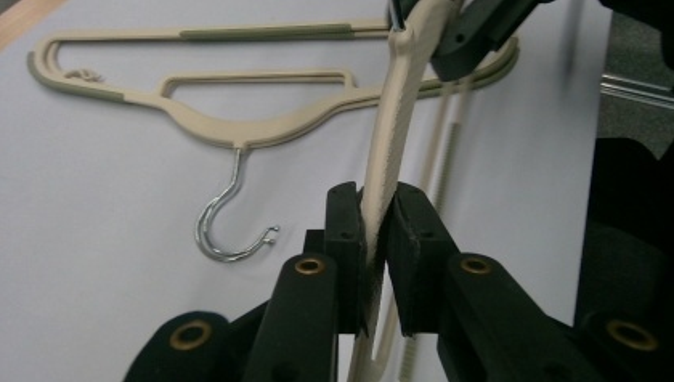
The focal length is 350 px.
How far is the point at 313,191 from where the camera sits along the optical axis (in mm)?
227

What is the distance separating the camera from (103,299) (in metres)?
0.203

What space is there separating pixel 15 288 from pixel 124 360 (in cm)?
9.0

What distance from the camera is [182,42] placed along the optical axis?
307mm

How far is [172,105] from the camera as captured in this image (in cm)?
26.5

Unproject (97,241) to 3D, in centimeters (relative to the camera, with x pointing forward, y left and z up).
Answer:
(22.1, 15.3, -3.2)

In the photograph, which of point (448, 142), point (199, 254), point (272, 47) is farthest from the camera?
point (272, 47)

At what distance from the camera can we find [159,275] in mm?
207

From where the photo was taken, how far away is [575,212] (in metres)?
0.206

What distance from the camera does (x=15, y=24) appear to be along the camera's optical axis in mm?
369

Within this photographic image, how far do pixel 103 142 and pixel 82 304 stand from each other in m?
0.121

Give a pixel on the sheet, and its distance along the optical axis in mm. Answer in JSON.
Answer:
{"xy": [101, 239], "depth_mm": 221}

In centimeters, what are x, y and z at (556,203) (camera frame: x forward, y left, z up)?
(21.0, -13.3, -0.7)

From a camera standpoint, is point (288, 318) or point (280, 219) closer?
point (288, 318)

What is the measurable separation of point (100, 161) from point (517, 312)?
28.3 cm

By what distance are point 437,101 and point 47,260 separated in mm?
280

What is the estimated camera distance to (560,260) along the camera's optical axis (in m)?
0.194

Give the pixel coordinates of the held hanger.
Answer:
(393,125)

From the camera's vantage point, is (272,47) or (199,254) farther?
(272,47)
